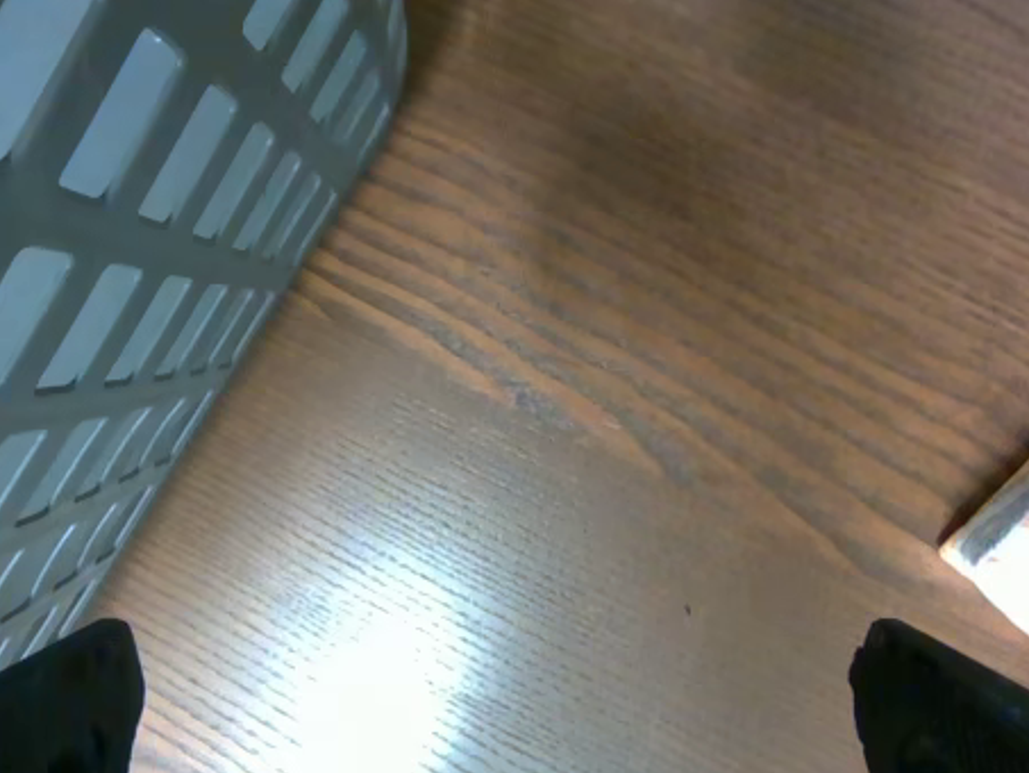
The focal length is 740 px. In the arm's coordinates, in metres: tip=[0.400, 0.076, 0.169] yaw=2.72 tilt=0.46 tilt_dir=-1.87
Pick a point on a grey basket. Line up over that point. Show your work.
Grey basket: at (62, 162)
Where the gripper would land: (515, 494)
Error right in the picture ~ -0.067 m
Error up in the picture ~ 0.072 m
Picture right, in the arm's axes = (cos(yaw), sin(yaw)) = (cos(2.72), sin(2.72)) = (-0.912, 0.409)
Picture up, in the arm's axes = (-sin(yaw), cos(yaw)) = (-0.409, -0.912)
Move = error right * picture right + error up * picture up = -0.067 * (-0.912, 0.409) + 0.072 * (-0.409, -0.912) = (0.032, -0.093) m
New position = tip + move = (0.400, 0.076) + (0.032, -0.093) = (0.432, -0.017) m
Length of the move = sqrt(0.032**2 + (-0.093)**2) = 0.098 m
Already lined up (within 0.02 m)? 0.098 >= 0.02, so no
